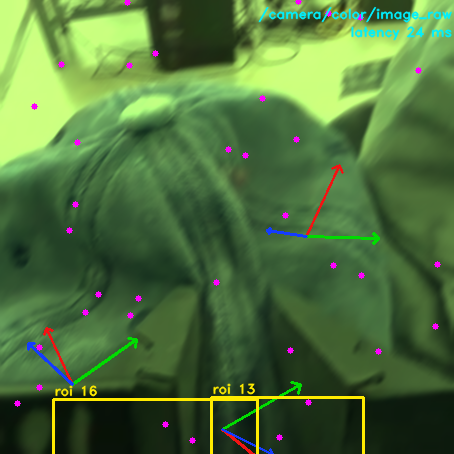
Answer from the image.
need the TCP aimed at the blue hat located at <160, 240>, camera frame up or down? Up.
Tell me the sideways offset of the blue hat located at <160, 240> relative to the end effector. Left 2.1 centimeters.
